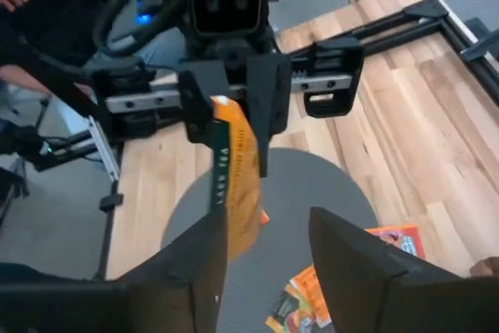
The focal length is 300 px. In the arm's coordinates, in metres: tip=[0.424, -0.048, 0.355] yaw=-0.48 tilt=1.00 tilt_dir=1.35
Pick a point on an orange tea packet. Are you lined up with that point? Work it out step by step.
Orange tea packet: pixel (234, 180)
Where the gripper would land if it went straight down: (350, 326)
Error right in the picture: about -0.016 m
Error up in the picture: about 0.022 m
Picture right, in the arm's axes = (cos(yaw), sin(yaw)) = (cos(-0.48), sin(-0.48)) = (0.887, -0.462)
Picture up, in the arm's axes = (-sin(yaw), cos(yaw)) = (0.462, 0.887)
Move = error right * picture right + error up * picture up = -0.016 * (0.887, -0.462) + 0.022 * (0.462, 0.887) = (-0.004, 0.027) m
Target = tip + move = (0.424, -0.048) + (-0.004, 0.027) = (0.420, -0.021) m
Distance to move = sqrt((-0.004)^2 + 0.027^2) = 0.027 m
Lined up (within 0.02 m)? 0.027 >= 0.02, so no
